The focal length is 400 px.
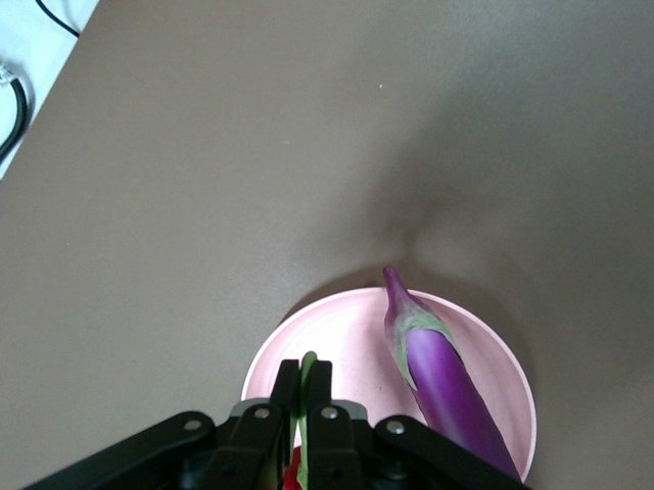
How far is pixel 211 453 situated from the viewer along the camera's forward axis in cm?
10.8

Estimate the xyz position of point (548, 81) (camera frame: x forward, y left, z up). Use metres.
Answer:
(0.246, -0.136, 0.105)

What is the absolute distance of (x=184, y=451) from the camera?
0.10m

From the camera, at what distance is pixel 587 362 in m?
0.27

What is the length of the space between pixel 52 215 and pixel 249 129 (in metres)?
0.17

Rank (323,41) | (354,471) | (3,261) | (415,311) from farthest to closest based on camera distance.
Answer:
(3,261)
(323,41)
(415,311)
(354,471)

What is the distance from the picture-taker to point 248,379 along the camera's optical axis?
0.881 ft

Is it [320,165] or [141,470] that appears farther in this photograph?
[320,165]

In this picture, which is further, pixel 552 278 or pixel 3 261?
pixel 3 261

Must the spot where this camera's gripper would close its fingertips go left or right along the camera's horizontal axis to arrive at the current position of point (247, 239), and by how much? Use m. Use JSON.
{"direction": "left", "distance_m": 0.049}

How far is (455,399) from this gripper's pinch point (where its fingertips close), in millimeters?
105

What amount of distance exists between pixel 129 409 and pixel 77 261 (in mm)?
125

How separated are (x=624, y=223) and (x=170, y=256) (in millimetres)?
312

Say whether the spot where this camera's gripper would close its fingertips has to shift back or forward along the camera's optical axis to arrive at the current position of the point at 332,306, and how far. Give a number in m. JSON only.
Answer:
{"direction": "forward", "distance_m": 0.104}

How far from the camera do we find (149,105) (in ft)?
0.91

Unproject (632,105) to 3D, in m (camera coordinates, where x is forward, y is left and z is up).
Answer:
(0.242, -0.186, 0.089)

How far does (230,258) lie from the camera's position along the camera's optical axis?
11.31 inches

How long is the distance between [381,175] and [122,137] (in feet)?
0.62

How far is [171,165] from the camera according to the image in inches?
11.11

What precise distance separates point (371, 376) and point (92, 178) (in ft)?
0.82

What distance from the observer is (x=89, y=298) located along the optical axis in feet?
1.00

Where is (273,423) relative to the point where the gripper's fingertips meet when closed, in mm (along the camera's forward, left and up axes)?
(-51, 6, 12)

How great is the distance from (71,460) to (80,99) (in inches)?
11.52

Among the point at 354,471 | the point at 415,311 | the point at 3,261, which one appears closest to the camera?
the point at 354,471

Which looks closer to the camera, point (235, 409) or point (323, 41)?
point (235, 409)

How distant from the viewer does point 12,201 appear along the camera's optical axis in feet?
0.99

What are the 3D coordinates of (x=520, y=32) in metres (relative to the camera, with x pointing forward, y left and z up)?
(0.243, -0.118, 0.135)
